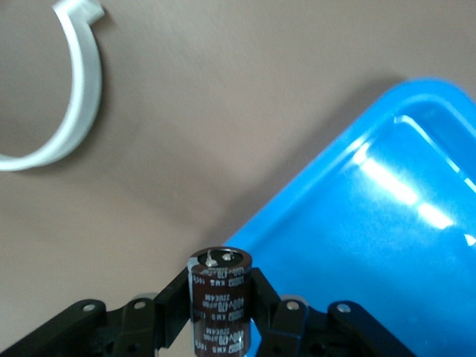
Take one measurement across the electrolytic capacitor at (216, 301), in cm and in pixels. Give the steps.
Actual size ≈ 2.7 cm
Edges: (190, 301), (250, 301)
Size in the image = 250 − 190 = 60 px
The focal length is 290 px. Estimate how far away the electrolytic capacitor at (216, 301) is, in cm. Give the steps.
Depth = focal length × actual size / size in the image = 290 × 2.7 / 60 = 13.1 cm
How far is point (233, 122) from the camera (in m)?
0.235
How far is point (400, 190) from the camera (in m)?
0.229
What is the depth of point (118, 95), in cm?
24.1
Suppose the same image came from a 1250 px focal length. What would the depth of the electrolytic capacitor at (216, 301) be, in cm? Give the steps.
Depth = focal length × actual size / size in the image = 1250 × 2.7 / 60 = 56.2 cm
